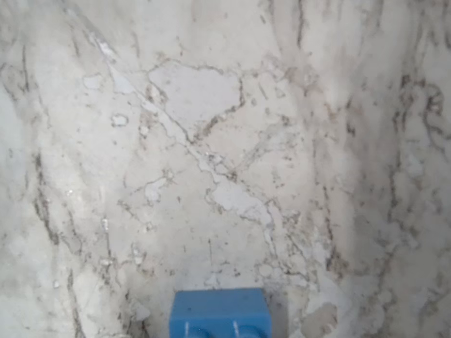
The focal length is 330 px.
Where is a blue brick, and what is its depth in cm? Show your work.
Pixel: (221, 321)
Edges: (169, 331), (270, 327)
Apparent size = sqrt((270 - 169)^2 + (331 - 327)^2) = 101 px
Physical size ≈ 3.1 cm
Depth = focal length * physical size / apparent size = 330 * 3.1 / 101 = 10.1 cm
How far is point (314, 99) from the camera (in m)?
0.11
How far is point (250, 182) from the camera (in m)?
0.11
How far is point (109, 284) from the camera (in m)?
0.12
